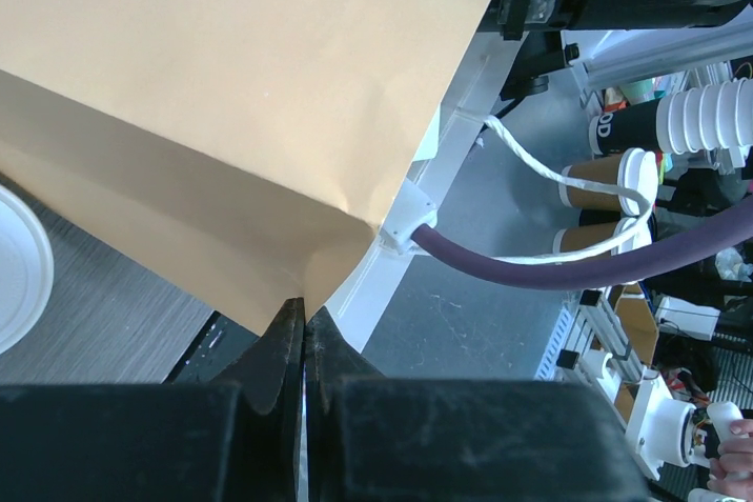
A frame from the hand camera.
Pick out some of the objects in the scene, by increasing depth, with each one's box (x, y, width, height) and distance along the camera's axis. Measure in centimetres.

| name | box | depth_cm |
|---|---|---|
| white paper cup | [718, 82, 26, 66] | 59.4 |
| white paper cup | [701, 85, 20, 64] | 59.8 |
| white cup lid | [617, 148, 42, 68] | 59.9 |
| brown paper cup | [559, 148, 99, 68] | 59.9 |
| white paper cup | [695, 87, 23, 62] | 60.9 |
| white cup lid | [611, 218, 41, 37] | 61.1 |
| white paper cup | [689, 87, 20, 62] | 61.2 |
| white paper cup | [684, 88, 20, 65] | 61.4 |
| white paper cup | [670, 93, 23, 60] | 62.7 |
| white paper cup | [656, 95, 29, 60] | 63.8 |
| brown paper cup | [554, 223, 63, 37] | 65.9 |
| black paper cup | [589, 100, 71, 55] | 67.2 |

